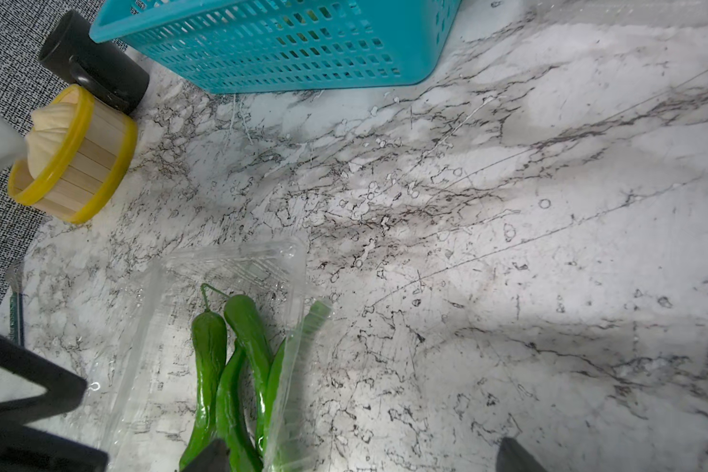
Prompt: Do you agree or disagree: the gripper isn't to the right of the gripped pepper located at column 207, row 330 in the wrist camera image.
Response: Disagree

Prompt: Suppose the arm on whichever side of the frame is closer handles the gripped pepper located at column 207, row 330. Is that the left-side arm?
Response: Yes

